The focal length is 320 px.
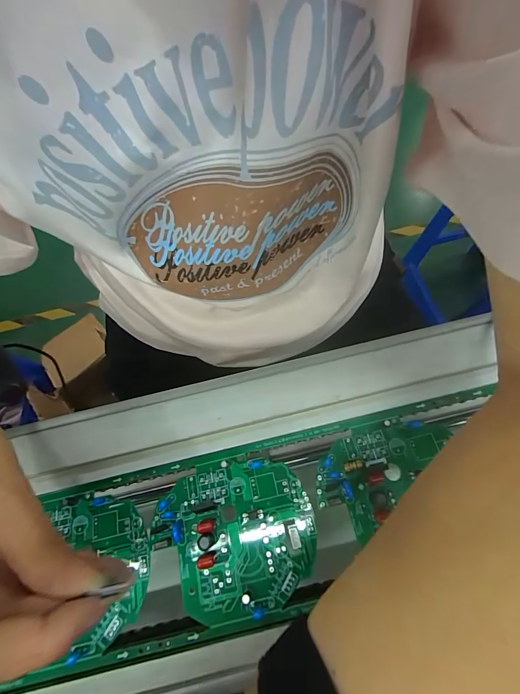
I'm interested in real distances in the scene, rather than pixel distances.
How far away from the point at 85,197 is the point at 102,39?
0.07 m

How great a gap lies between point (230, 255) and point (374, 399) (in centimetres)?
13.2

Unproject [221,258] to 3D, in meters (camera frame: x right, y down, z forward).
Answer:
(-0.025, -0.057, 0.207)

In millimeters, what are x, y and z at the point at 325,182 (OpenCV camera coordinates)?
(39, -99, 192)

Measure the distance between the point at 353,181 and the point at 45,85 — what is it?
159mm

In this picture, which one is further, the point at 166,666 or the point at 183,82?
the point at 166,666

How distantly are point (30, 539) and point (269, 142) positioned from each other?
0.650ft

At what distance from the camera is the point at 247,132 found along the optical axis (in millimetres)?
147

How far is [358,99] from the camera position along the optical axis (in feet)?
0.51

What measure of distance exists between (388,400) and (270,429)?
80mm

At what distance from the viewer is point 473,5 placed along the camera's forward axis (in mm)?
103

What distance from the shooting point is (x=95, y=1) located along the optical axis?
5.31 inches

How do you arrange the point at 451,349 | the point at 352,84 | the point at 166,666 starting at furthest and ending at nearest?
the point at 451,349, the point at 166,666, the point at 352,84

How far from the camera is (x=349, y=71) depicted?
148mm

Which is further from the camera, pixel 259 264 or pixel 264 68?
pixel 259 264

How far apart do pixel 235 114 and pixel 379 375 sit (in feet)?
0.57

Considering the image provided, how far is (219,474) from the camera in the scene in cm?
20.9

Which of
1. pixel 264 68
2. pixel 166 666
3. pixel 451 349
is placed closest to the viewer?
pixel 264 68

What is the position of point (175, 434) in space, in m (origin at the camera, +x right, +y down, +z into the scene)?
(-0.056, 0.058, 0.212)

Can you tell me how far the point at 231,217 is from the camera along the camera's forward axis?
18.2 centimetres

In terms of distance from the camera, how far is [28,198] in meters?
0.20

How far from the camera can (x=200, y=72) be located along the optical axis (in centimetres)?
14.3

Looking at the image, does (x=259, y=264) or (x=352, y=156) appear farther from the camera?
(x=259, y=264)
